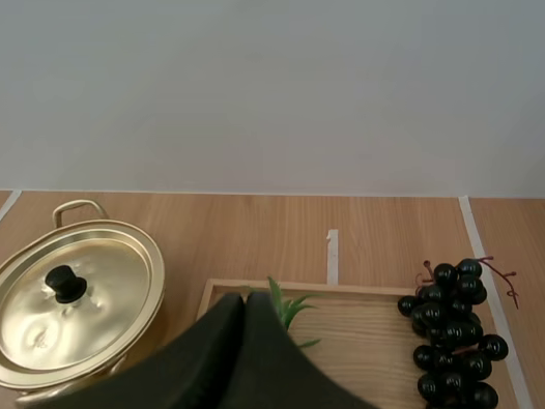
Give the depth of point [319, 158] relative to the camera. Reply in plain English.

The z-distance from the camera to point [319, 158] is 19.0 inches.

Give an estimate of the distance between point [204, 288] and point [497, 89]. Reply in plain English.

Point [204, 288] and point [497, 89] sit about 14.5 inches from each other.

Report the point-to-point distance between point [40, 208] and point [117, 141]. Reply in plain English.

A straight line from point [40, 208] to point [117, 141] would be 6.4 inches long.

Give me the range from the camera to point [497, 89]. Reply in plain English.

The distance between the camera and point [497, 89] comes out to 15.2 inches.

